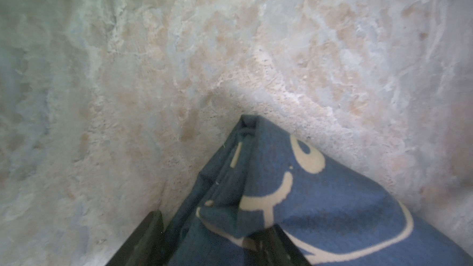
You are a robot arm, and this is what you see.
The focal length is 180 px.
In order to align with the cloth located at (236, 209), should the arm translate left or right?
right
